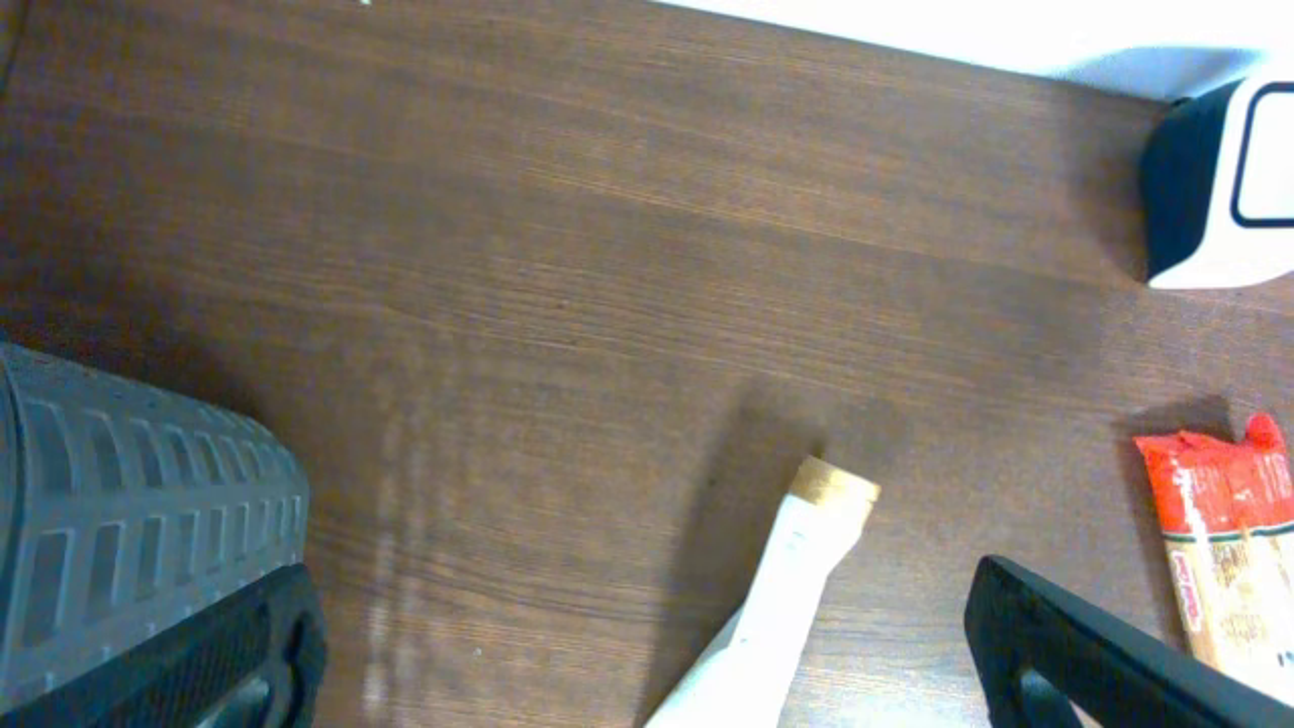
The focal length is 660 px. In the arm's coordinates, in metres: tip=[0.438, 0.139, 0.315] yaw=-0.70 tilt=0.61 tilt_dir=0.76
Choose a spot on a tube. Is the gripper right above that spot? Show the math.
Tube: pixel (730, 694)
Going straight down, the gripper lands at: (607, 496)
Gap right in the image ≈ 0.080 m
Gap up in the image ≈ -0.121 m
Image right, in the arm's axes = (cos(yaw), sin(yaw)) = (cos(-0.70), sin(-0.70)) = (0.765, -0.644)
Image up, in the arm's axes = (-sin(yaw), cos(yaw)) = (0.644, 0.765)
Move = gap right × image right + gap up × image up = 0.080 × (0.765, -0.644) + (-0.121) × (0.644, 0.765) = (-0.017, -0.144) m
Goal = tip + move = (0.438, 0.139) + (-0.017, -0.144) = (0.421, -0.005) m
Length of the move = √((-0.017)² + (-0.144)²) = 0.145 m
Lined up (within 0.02 m)? 0.145 ≥ 0.02, so no
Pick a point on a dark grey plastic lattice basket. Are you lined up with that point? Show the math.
Dark grey plastic lattice basket: pixel (154, 494)
Going straight down, the gripper lands at: (607, 496)
Gap right in the image ≈ -0.168 m
Gap up in the image ≈ 0.007 m
Image right, in the arm's axes = (cos(yaw), sin(yaw)) = (cos(-0.70), sin(-0.70)) = (0.765, -0.644)
Image up, in the arm's axes = (-sin(yaw), cos(yaw)) = (0.644, 0.765)
Move = gap right × image right + gap up × image up = -0.168 × (0.765, -0.644) + 0.007 × (0.644, 0.765) = (-0.124, 0.114) m
Goal = tip + move = (0.438, 0.139) + (-0.124, 0.114) = (0.314, 0.253) m
Length of the move = √((-0.124)² + 0.114²) = 0.168 m
Lined up (within 0.02 m)? 0.168 ≥ 0.02, so no
